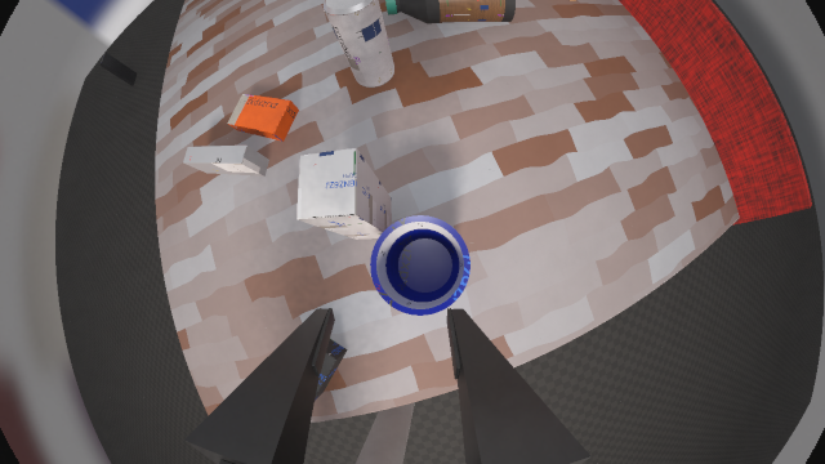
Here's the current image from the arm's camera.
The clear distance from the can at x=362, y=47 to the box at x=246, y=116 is 8.5 cm.
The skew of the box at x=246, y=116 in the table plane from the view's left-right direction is 20°.
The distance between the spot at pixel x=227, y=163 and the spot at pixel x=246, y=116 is 8.1 cm.
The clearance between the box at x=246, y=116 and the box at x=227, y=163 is 2.8 cm.
